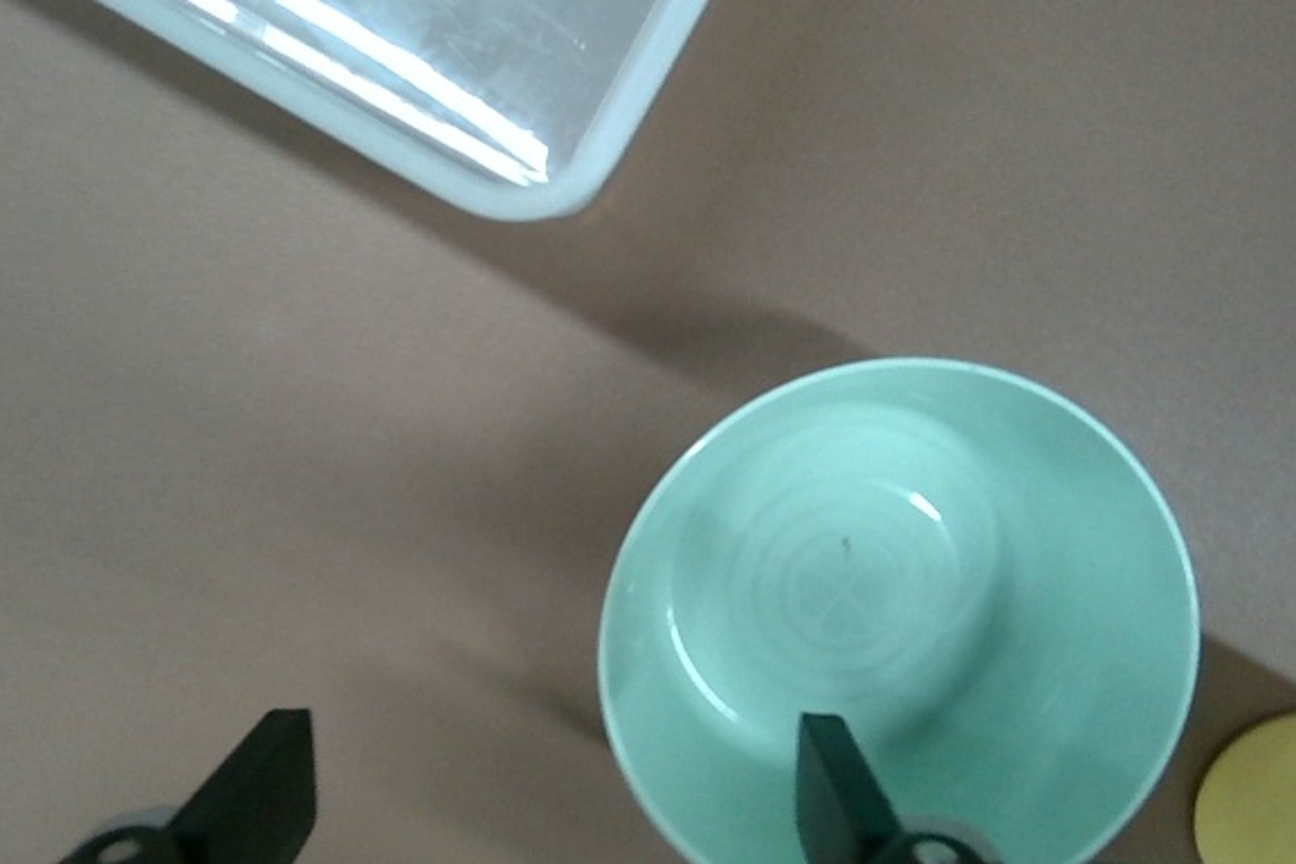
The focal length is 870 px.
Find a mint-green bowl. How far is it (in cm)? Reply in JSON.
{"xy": [913, 548], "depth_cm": 21.7}
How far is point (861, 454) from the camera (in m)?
0.214
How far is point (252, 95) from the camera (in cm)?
20.5
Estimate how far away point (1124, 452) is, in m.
0.165
